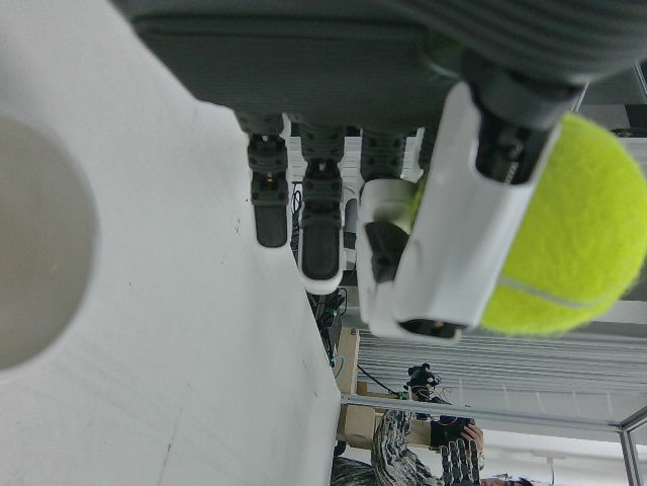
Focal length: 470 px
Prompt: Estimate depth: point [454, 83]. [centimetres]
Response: around 9.0 centimetres

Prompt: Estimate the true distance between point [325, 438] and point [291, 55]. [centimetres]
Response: around 144.8 centimetres

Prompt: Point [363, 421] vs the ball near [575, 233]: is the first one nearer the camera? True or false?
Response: false

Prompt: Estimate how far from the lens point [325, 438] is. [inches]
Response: around 54.8 inches

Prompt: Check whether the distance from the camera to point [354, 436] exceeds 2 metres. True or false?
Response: false

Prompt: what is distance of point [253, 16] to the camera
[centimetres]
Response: around 7.9 centimetres

